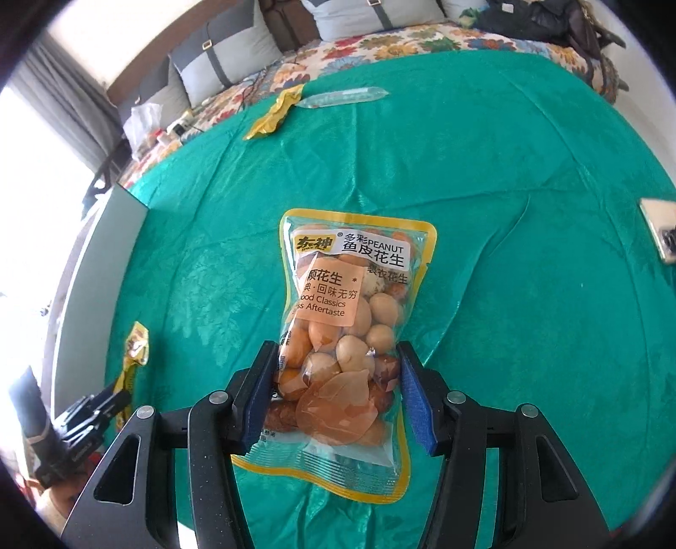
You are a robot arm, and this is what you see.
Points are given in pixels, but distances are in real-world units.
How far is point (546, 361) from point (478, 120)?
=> 9.7 inches
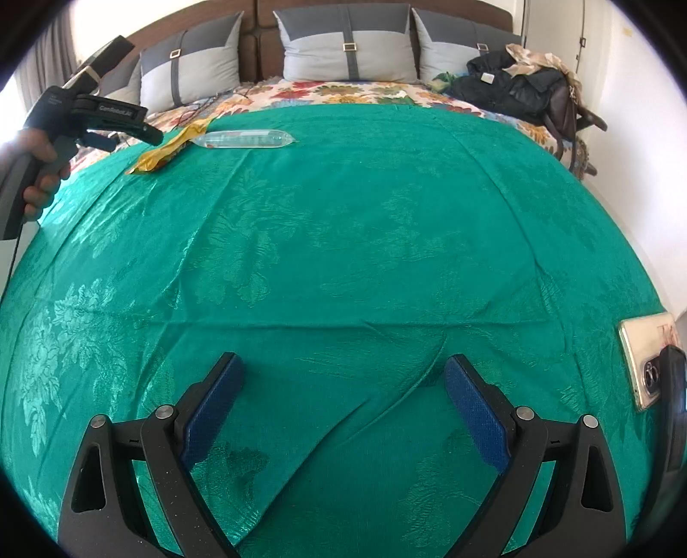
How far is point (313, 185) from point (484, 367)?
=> 6.9 inches
